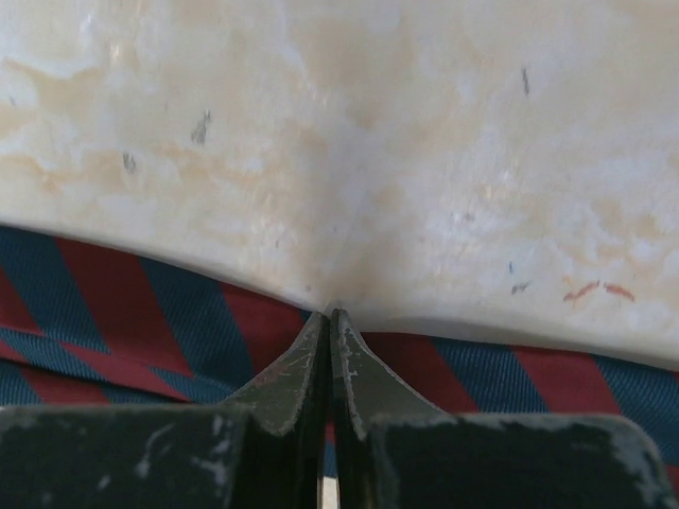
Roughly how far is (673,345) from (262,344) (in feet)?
0.446

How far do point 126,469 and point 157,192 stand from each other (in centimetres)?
12.2

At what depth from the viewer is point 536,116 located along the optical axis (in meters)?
0.126

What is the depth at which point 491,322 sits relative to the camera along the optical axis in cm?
15.0

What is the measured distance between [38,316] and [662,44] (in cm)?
20.3

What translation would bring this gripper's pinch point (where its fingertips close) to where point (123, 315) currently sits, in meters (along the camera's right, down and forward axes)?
(-0.069, -0.001, 0.003)

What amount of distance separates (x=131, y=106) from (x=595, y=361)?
16.6 cm

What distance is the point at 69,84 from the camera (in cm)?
13.1

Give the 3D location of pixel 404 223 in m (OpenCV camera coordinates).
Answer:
(0.020, -0.009, 0.140)

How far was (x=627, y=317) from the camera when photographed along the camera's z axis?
0.146m

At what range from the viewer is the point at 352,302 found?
15.1 cm

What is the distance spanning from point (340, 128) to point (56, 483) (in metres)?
0.114

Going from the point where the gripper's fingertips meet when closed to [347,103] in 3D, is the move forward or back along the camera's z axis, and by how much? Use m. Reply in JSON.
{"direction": "back", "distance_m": 0.021}

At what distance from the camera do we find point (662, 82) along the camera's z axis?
0.121 meters

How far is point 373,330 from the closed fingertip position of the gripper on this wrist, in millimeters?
16

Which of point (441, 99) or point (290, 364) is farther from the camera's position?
point (441, 99)

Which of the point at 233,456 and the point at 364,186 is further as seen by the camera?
the point at 364,186

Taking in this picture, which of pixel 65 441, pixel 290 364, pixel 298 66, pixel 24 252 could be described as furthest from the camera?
pixel 24 252

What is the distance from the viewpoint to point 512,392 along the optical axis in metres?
0.154

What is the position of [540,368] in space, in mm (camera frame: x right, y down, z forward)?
(67, 38, 152)

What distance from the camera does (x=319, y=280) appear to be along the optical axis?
14.8cm

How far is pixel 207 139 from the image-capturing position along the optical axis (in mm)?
134

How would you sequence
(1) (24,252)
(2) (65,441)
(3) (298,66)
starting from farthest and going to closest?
(1) (24,252) > (3) (298,66) > (2) (65,441)

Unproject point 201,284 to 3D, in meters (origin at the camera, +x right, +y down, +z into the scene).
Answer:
(-0.045, 0.010, 0.150)

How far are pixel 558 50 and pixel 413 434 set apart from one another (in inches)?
4.80

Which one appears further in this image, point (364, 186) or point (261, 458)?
point (364, 186)

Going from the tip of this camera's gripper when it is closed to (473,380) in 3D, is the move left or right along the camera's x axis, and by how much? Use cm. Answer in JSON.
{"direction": "right", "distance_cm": 4.8}
